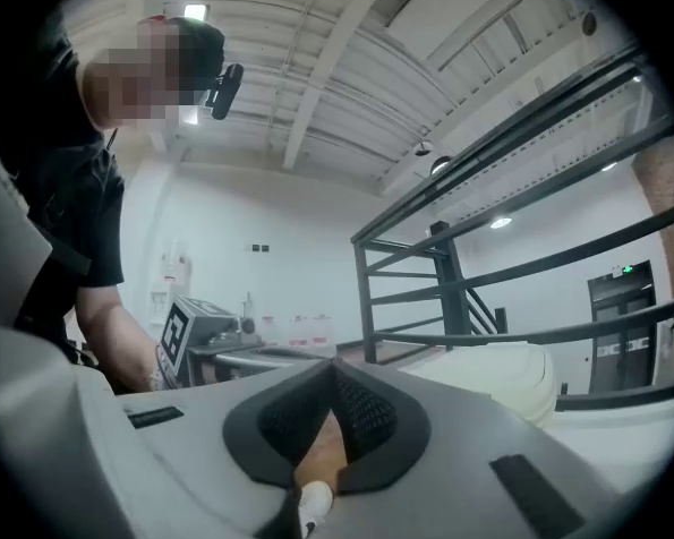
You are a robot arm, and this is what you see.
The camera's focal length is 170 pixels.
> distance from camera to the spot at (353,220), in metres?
around 3.093m
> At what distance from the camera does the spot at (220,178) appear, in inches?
around 88.7in
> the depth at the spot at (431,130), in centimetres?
around 229.0cm
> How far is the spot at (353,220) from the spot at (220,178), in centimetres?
around 242.0cm
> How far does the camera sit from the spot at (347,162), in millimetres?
around 3066mm
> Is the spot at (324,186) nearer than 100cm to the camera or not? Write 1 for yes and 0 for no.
0
